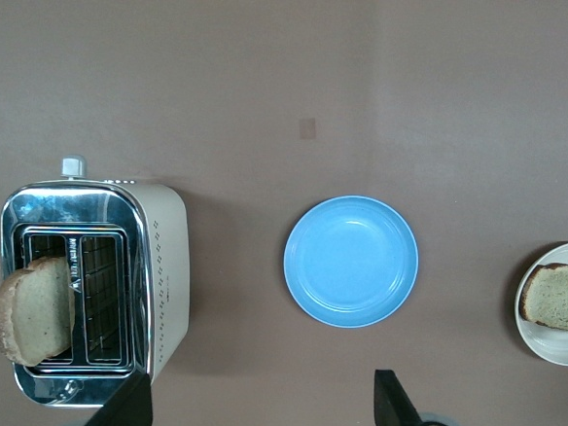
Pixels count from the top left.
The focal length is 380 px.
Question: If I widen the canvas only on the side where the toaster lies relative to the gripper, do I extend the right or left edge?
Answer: left

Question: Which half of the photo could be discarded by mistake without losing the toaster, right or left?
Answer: right

